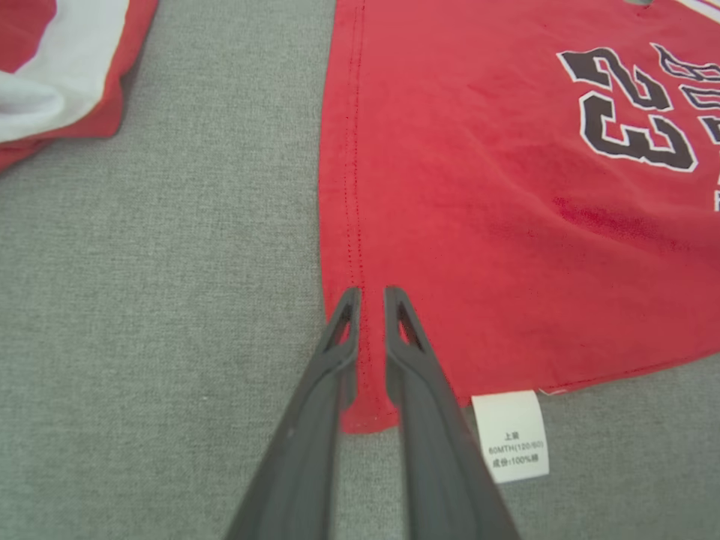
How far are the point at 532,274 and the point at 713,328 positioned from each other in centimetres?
9.5

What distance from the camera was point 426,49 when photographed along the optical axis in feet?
0.664

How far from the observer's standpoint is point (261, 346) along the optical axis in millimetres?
143

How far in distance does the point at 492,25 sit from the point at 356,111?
12.4 cm

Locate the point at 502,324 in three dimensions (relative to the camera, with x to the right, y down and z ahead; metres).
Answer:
(0.059, 0.023, 0.151)

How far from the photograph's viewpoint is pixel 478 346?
5.77 inches

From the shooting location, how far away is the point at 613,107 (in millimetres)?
198

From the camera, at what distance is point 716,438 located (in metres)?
0.158

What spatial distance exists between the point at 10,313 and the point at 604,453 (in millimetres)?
245

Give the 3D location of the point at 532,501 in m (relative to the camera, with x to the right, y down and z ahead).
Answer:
(0.069, 0.093, 0.145)

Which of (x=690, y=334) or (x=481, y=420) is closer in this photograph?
(x=481, y=420)

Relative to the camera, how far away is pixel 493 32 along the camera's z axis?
0.719ft

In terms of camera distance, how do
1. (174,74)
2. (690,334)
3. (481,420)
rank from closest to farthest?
1. (481,420)
2. (690,334)
3. (174,74)

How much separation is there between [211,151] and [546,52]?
0.203 m

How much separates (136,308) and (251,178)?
7.1 centimetres

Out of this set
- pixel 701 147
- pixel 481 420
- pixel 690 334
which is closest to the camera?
pixel 481 420

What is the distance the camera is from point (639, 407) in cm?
15.6

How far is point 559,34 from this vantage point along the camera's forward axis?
0.750 feet

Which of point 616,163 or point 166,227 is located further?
point 616,163

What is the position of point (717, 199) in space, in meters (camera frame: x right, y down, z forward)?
(0.196, -0.039, 0.188)

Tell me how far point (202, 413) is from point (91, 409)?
40 mm

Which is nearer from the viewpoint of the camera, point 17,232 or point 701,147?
point 17,232

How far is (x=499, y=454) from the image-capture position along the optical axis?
0.431ft
